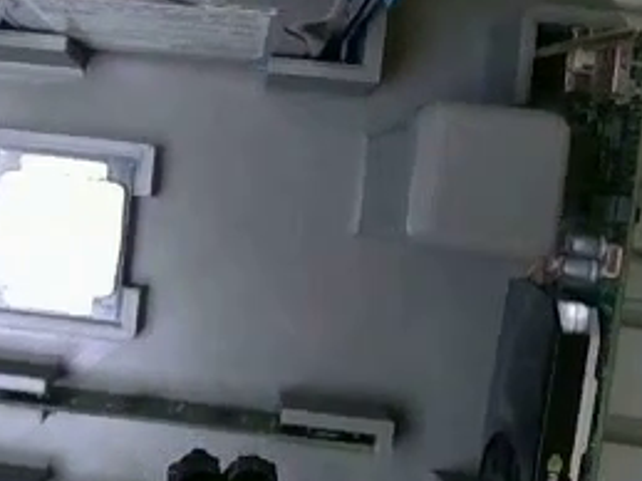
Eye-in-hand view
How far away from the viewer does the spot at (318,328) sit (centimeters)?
32.9 cm, roughly.
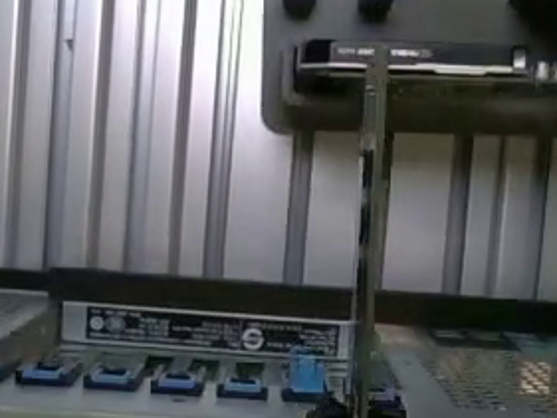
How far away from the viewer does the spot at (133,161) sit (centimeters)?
37.7 cm, roughly.
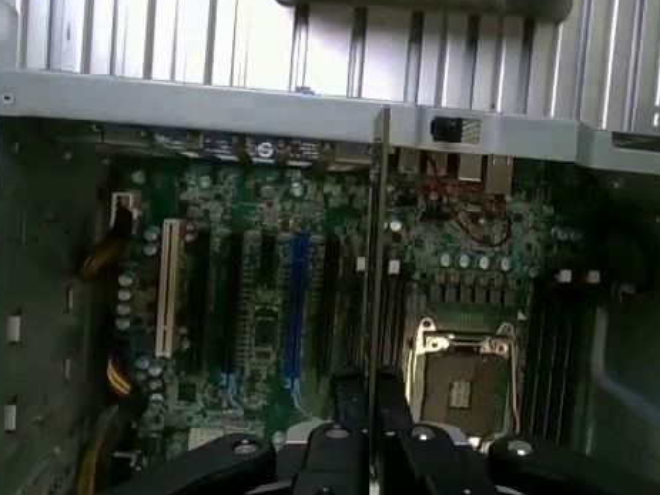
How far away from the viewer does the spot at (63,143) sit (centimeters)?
26.5 cm, roughly.
